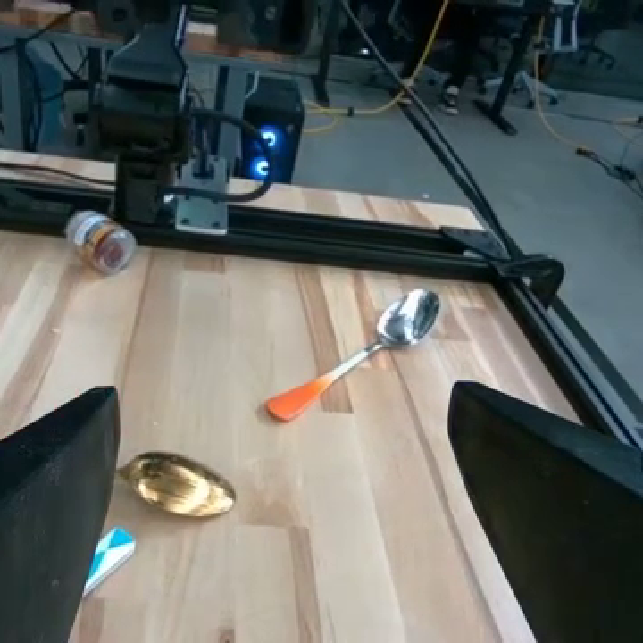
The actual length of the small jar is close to 6.5 centimeters.
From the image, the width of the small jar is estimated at 4.4 centimeters.
